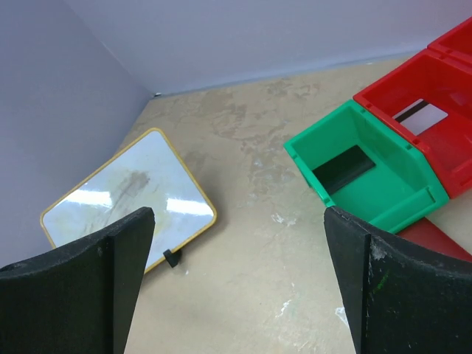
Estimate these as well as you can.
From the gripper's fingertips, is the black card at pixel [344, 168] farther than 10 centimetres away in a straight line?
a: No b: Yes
b

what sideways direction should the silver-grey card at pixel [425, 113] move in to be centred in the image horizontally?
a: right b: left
b

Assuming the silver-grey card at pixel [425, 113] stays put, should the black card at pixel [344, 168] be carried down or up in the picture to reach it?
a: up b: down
a

